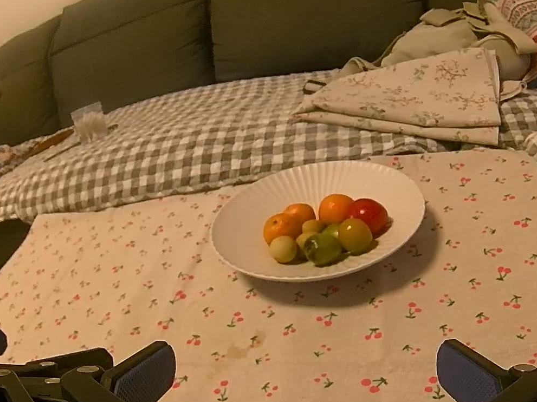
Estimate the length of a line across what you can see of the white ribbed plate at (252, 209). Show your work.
Real size ≈ 21.1 cm
Edges: (213, 247), (423, 197)
Size in the image = √((423 − 213)² + (247 − 197)²) = 216 px
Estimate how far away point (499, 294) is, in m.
0.306
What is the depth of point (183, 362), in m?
0.319
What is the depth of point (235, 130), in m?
0.608
